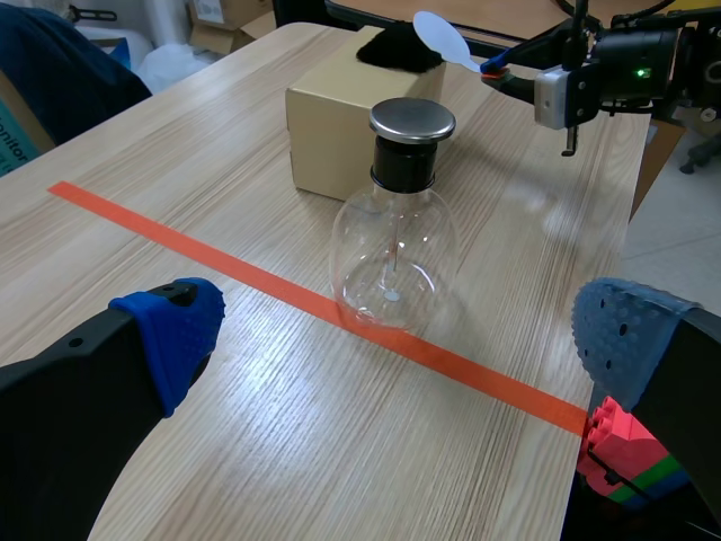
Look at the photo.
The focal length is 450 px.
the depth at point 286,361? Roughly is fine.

The camera is 32 cm from point 286,361.

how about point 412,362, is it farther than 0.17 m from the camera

yes

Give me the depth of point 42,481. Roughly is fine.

7 cm from the camera.

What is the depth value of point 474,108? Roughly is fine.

Approximately 55 cm.

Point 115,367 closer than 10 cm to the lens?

yes

